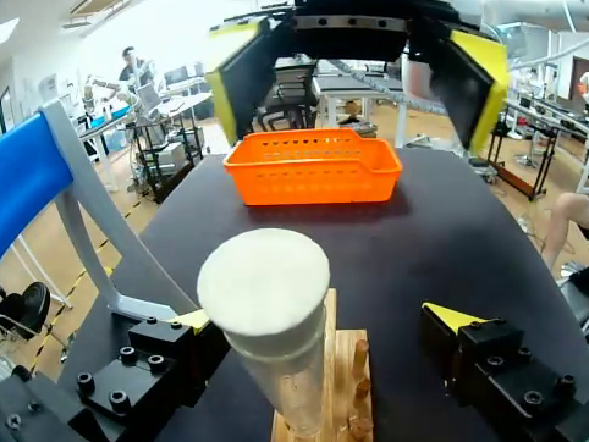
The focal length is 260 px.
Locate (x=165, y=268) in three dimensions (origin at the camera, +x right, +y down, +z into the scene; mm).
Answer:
(-199, 72, 359)

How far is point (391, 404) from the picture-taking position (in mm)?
182

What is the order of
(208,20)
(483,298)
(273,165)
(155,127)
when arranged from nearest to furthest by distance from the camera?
1. (483,298)
2. (273,165)
3. (155,127)
4. (208,20)

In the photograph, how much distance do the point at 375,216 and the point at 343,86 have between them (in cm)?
146.0

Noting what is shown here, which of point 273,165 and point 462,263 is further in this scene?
point 273,165

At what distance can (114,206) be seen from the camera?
0.603 feet

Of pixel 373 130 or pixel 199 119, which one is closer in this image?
pixel 373 130

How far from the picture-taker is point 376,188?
1.342 ft

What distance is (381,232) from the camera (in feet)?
1.217

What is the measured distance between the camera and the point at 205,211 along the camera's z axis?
46.4 cm

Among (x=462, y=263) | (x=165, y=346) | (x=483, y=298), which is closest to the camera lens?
(x=165, y=346)

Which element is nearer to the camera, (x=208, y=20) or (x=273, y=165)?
(x=273, y=165)

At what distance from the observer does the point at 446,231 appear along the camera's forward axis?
353 millimetres

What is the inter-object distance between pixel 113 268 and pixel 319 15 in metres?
1.944

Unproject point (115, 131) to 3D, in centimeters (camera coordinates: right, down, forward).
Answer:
(-337.3, -159.6, 375.6)

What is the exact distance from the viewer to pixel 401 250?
1.106 ft

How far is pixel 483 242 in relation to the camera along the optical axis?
1.053ft

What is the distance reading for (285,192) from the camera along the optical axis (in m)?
0.431

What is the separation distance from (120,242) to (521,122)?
190.43 inches

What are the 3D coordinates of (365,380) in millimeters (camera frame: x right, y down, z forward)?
(45, 109, 147)

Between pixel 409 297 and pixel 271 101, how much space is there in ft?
8.105

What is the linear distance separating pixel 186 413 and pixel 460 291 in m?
0.341

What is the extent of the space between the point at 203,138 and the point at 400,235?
2856 millimetres
